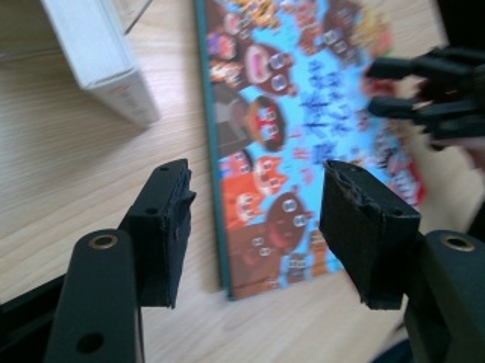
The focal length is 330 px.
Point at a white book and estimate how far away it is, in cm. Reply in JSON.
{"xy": [84, 18], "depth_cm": 8.6}
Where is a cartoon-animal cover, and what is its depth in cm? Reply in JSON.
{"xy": [290, 49], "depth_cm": 27.9}
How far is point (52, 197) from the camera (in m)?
0.182
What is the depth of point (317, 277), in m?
0.294
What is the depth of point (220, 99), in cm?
23.0
